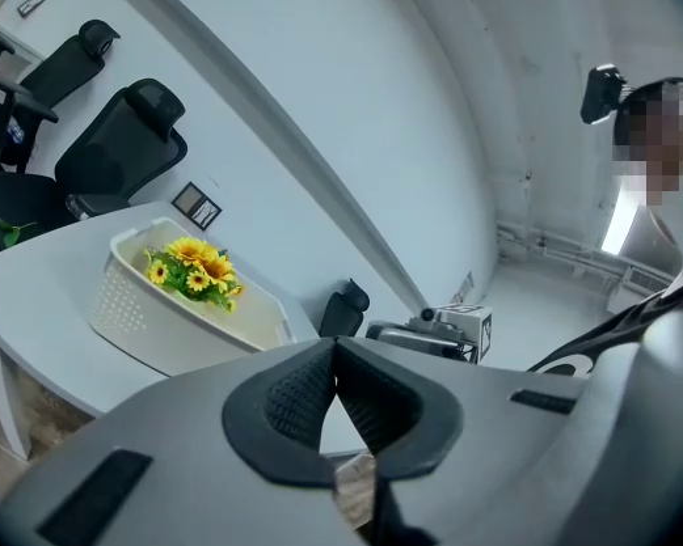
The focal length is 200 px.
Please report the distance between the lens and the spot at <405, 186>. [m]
around 1.21 m

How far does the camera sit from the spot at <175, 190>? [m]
around 0.72 m

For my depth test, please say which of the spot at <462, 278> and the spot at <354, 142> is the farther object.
the spot at <462, 278>

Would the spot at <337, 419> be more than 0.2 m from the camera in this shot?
yes

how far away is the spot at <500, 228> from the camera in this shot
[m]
around 2.17 m

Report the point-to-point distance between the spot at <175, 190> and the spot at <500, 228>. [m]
around 3.24 m

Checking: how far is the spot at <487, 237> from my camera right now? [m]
around 2.11 m

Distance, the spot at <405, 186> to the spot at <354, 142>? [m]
around 0.48 m

